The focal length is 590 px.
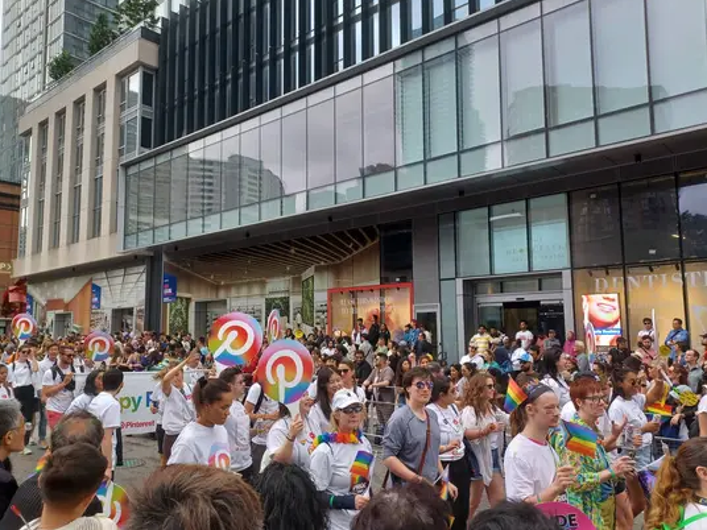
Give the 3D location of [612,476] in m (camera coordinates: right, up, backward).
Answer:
(1.73, -1.41, -3.91)

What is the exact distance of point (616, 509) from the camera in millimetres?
4659

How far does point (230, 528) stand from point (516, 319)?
19.6 metres

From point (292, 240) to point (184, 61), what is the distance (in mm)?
15374

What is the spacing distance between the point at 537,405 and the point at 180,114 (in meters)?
34.2

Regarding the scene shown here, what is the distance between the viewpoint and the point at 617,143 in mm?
15530

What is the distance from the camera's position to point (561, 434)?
4127 mm

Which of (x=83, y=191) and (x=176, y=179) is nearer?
(x=176, y=179)

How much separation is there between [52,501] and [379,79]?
20.4m

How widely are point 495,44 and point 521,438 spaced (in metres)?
16.7

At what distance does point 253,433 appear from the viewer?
6.95 meters

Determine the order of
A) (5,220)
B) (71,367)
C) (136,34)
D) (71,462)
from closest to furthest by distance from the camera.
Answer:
1. (71,462)
2. (71,367)
3. (136,34)
4. (5,220)

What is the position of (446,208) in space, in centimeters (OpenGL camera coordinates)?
(347, 209, -2185)

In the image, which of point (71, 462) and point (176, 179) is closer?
point (71, 462)

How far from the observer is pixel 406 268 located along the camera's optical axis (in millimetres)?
23562

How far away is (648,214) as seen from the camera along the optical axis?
1762 cm

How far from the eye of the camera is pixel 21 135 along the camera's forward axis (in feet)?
161

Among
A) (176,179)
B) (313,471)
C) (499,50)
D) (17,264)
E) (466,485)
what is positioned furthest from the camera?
(17,264)

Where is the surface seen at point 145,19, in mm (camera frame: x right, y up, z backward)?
(-14795, 17518, -41801)

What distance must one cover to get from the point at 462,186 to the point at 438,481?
52.0ft

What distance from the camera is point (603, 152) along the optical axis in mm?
15951

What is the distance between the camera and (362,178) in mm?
21530
